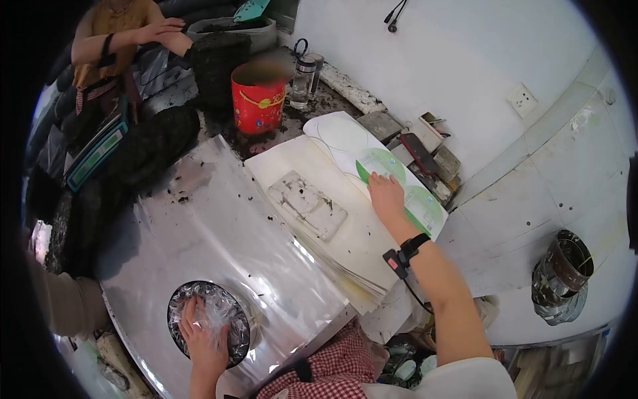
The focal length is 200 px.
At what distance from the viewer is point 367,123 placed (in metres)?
0.674

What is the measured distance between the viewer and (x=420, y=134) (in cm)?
65.2

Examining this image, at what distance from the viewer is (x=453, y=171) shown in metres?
0.619

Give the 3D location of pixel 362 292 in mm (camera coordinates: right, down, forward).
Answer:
(67, 201, 424)

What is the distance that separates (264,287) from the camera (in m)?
0.404

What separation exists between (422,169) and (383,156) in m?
0.145

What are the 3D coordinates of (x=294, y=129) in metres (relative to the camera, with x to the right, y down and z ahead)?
(-0.127, -0.240, 0.634)

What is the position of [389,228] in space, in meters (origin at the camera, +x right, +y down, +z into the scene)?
(0.123, 0.055, 0.431)

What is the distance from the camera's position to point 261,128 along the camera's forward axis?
22.57 inches

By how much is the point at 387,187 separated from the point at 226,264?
415 millimetres

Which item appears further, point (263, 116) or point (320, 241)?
point (263, 116)

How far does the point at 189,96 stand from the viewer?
1.988 ft

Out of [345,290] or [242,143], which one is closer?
[345,290]

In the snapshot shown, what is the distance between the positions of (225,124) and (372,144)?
1.617 ft

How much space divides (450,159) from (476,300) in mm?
854

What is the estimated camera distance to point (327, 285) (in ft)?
1.448

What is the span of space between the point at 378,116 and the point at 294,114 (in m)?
0.309

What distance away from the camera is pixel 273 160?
539 mm

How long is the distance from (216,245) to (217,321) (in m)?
0.192

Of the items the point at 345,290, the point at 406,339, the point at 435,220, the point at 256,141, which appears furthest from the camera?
the point at 406,339

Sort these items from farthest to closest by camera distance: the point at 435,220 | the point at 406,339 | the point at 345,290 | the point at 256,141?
the point at 406,339, the point at 256,141, the point at 435,220, the point at 345,290

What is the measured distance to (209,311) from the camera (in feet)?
0.940
